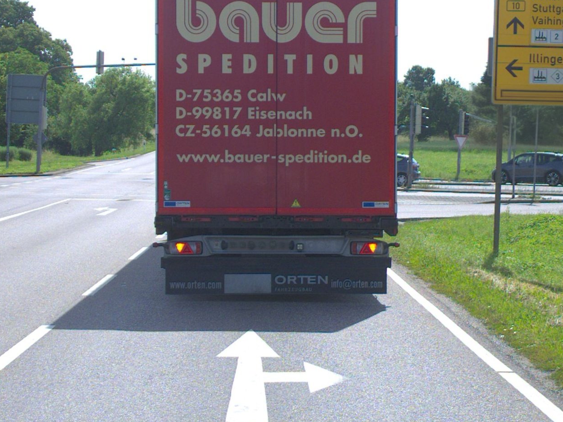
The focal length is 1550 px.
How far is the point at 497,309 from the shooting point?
51.6 ft

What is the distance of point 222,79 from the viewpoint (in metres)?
16.0

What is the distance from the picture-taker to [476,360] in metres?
12.0

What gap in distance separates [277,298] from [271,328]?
8.78ft

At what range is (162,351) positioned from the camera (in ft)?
40.4

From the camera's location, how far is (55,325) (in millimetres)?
14033

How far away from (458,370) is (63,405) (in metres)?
3.22

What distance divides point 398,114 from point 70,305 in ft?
15.7

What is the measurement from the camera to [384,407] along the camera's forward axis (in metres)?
9.77

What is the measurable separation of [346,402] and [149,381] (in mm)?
1510

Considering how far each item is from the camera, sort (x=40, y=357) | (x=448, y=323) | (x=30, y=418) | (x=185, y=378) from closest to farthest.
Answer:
(x=30, y=418) < (x=185, y=378) < (x=40, y=357) < (x=448, y=323)

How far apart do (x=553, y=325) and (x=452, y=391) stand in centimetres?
376

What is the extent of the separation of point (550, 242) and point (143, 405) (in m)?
23.2

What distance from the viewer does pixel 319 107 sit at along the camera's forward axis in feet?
53.0

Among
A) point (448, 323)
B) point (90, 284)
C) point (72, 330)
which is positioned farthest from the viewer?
point (90, 284)

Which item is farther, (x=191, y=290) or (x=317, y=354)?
(x=191, y=290)

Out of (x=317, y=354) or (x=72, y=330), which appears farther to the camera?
(x=72, y=330)

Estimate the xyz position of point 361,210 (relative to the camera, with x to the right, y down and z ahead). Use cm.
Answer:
(83, -1, 1609)

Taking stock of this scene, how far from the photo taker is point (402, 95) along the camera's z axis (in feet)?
51.8

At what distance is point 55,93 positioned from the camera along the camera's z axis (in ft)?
257

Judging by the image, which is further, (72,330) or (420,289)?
(420,289)

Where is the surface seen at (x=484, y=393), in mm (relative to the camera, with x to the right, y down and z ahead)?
(1358, 1213, 10406)

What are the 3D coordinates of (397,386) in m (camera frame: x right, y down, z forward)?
(0.79, 1.19, 10.63)
